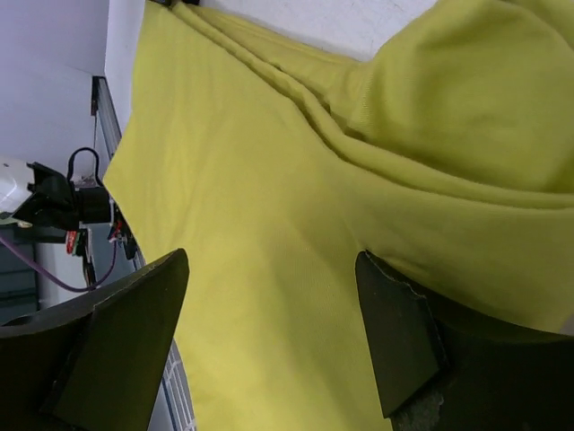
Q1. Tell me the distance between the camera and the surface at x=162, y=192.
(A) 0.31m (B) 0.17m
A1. A

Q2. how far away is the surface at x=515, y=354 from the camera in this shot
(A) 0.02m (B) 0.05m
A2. B

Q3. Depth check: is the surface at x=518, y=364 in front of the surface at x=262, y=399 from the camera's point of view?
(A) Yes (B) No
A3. A

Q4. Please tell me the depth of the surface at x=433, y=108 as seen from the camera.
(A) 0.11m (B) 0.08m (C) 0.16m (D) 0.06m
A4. A

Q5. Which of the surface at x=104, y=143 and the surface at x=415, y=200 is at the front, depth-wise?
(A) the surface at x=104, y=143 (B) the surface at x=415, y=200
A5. B

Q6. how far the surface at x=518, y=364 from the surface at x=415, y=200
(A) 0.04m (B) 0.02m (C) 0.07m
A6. C

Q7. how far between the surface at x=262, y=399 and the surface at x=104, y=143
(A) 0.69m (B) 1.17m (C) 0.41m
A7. A

